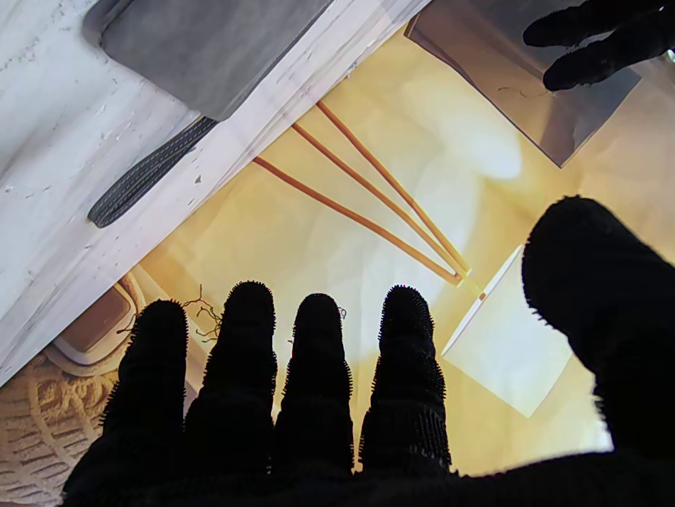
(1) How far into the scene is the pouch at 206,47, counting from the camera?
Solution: Close to 217 mm.
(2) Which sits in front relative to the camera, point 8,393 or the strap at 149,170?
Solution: The strap at 149,170 is in front.
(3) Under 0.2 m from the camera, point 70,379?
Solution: No
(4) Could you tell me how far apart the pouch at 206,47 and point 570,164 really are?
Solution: I get 728 mm.
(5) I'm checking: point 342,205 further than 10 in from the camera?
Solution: Yes
